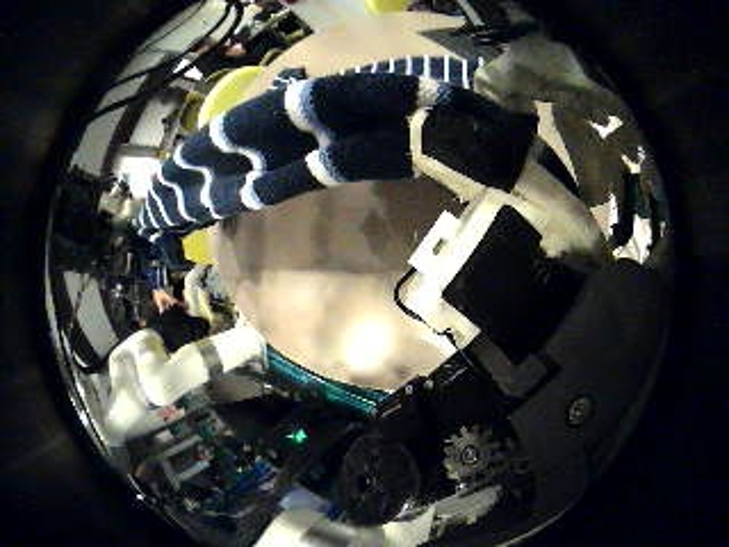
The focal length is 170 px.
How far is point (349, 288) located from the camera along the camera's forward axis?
8.77 inches

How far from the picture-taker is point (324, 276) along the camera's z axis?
23.6 cm

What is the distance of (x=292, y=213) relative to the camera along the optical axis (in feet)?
0.82

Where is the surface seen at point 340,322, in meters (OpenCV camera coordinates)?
(-0.025, 0.075, 0.233)

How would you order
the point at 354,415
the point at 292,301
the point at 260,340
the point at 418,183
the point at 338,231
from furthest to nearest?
the point at 260,340, the point at 354,415, the point at 292,301, the point at 338,231, the point at 418,183

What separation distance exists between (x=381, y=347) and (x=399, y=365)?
0.115 feet

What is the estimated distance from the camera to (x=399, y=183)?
18.6 cm

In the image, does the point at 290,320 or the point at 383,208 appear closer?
the point at 383,208

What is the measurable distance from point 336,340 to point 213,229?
0.43m

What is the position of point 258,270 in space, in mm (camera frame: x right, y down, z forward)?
(-186, 2, 293)

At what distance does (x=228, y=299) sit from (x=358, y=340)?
1.59m

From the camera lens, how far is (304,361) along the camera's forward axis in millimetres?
270

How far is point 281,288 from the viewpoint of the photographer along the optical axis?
272mm

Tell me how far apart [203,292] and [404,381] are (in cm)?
165.7

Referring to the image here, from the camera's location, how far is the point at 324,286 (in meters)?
0.24

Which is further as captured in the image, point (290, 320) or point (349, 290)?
point (290, 320)

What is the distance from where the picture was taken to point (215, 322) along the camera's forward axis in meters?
1.13

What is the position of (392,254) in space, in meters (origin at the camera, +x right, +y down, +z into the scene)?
(0.040, -0.017, 0.197)

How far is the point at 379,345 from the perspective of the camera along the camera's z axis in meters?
0.21

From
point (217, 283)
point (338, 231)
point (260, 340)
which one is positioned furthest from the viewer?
point (217, 283)

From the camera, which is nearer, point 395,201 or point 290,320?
point 395,201

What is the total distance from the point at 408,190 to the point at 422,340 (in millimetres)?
178

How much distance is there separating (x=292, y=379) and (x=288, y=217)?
1.283ft
